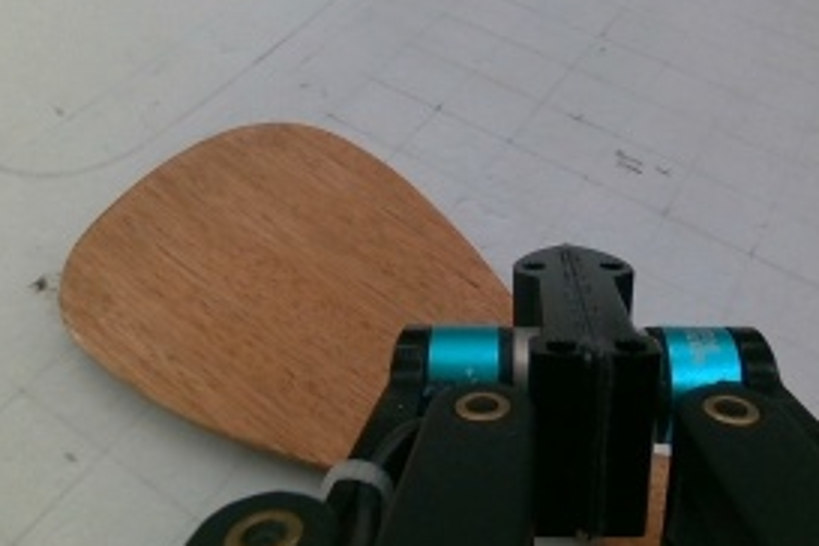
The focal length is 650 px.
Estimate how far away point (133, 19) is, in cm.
20.1
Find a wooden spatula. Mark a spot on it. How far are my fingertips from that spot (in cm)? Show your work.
Where the fingertips would meet: at (559, 315), depth ≈ 11.4 cm
Wooden spatula: at (253, 271), depth ≈ 14.3 cm
Forward = object depth − fingertip depth = 14.3 − 11.4 = 2.9 cm
Right of the fingertips ≈ -6.5 cm
Down from the fingertips ≈ -0.8 cm
Total distance = √(forward² + right² + down²) = √(2.9² + (-6.5)² + (-0.8)²) = 7.2 cm
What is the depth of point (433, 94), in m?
0.191
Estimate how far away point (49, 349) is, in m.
0.137
